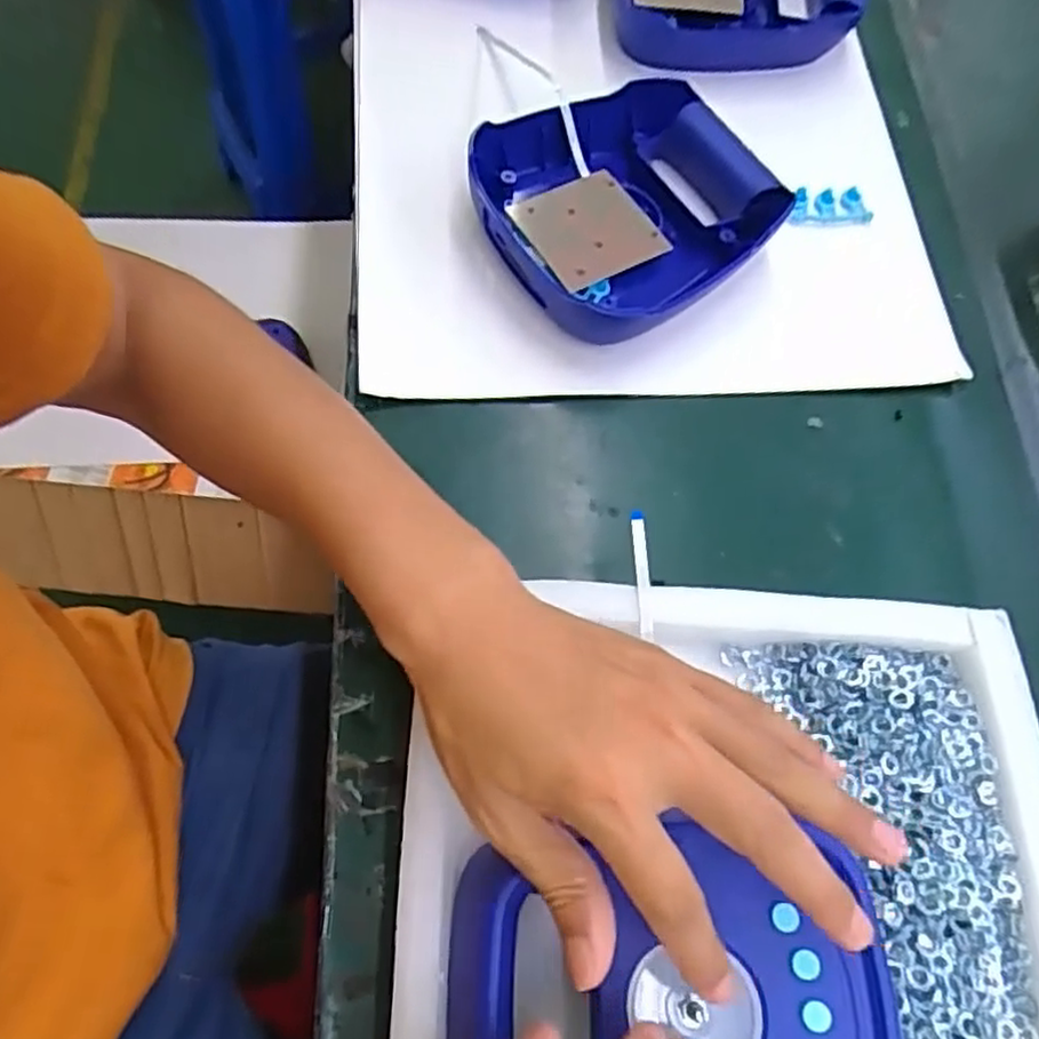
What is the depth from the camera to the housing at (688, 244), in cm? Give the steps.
Opposite edges: (484, 122), (658, 325)
True size across the view ≈ 17.5 cm
Size in the image = √((658 − 484)² + (325 − 122)²) = 267 px
Focal length ≈ 770 px
Depth = focal length × true size ÷ size in the image = 770 × 17.5 ÷ 267 = 50.5 cm
